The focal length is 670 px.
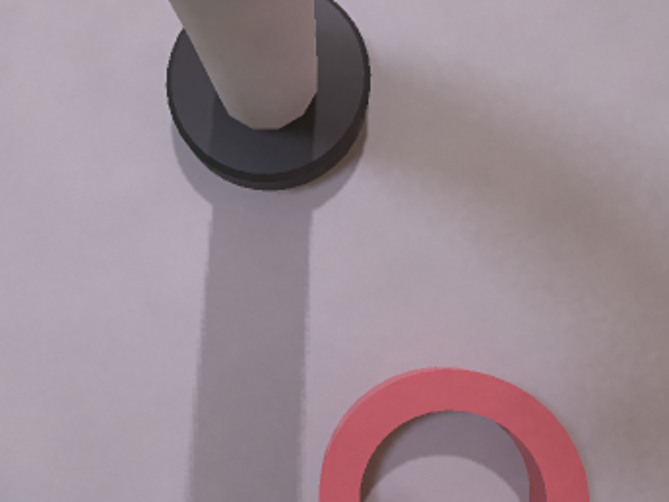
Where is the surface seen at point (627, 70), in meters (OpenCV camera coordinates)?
(0.128, -0.078, 0.319)

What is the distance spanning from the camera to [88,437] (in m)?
0.30

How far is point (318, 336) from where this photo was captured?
0.995 ft

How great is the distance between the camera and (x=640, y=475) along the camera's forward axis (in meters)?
0.30

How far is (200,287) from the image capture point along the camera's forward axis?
306mm

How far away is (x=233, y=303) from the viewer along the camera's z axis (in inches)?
12.00

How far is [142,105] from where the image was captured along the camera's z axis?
316 millimetres

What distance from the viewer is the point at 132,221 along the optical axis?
30.9 centimetres

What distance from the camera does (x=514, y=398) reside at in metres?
0.28

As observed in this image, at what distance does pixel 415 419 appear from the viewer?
0.30 meters
